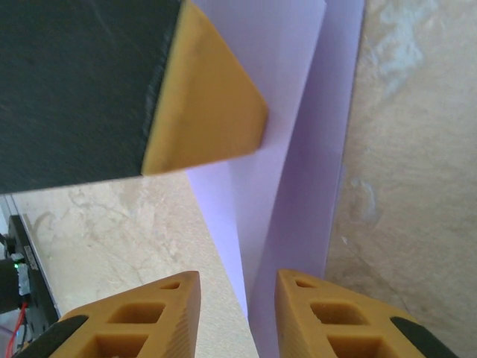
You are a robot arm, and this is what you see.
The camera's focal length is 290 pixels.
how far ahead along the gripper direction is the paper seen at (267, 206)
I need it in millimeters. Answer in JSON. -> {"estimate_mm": 28}
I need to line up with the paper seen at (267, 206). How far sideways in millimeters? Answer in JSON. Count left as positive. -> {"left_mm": -11}
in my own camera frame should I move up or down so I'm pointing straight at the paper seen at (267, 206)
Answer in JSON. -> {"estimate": "up"}
